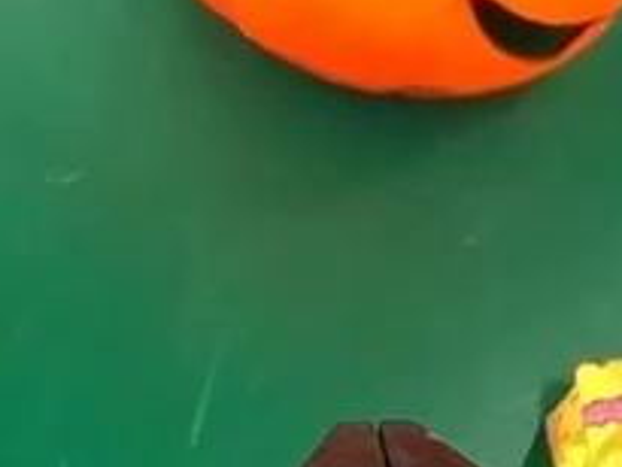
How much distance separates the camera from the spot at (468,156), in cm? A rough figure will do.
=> I'd estimate 28 centimeters.
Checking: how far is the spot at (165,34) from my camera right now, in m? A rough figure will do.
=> Looks like 0.28 meters.
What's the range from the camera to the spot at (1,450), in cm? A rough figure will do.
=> The spot at (1,450) sits about 22 centimeters away.
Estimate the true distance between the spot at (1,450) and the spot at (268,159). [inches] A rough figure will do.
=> Somewhere around 4 inches.
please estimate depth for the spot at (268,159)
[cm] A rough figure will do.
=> The depth is 27 centimeters.
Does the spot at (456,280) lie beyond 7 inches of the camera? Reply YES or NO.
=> YES
